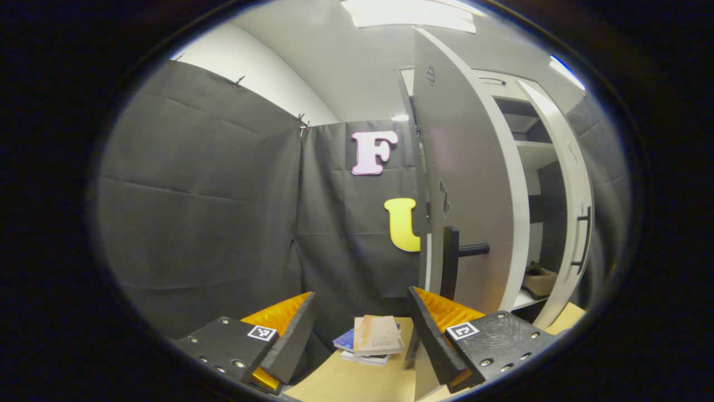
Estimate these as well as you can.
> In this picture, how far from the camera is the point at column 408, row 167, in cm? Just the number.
108.8
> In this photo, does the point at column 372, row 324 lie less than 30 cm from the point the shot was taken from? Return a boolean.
False
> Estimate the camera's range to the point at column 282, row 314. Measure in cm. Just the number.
9.3
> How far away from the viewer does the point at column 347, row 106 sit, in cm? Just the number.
258.9
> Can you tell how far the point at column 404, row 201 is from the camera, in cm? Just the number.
101.9
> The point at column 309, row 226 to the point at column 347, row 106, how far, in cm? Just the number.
257.0
